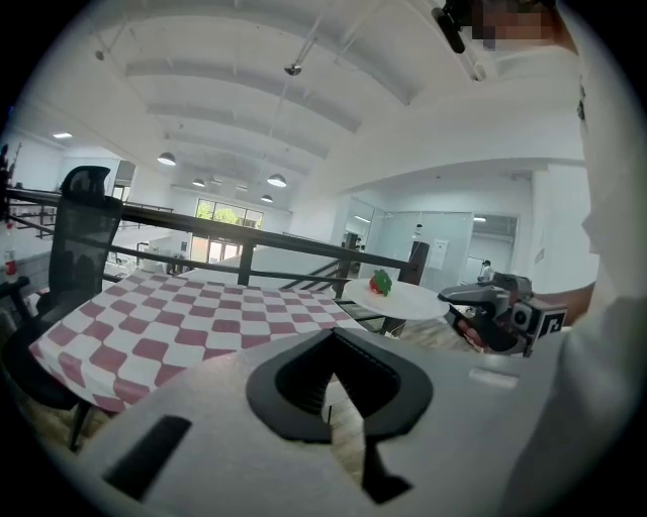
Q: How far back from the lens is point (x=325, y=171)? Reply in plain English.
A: About 4.28 metres from the camera.
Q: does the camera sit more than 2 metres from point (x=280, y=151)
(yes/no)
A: Yes.
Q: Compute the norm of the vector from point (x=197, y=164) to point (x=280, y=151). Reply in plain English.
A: Somewhere around 3.76 metres.
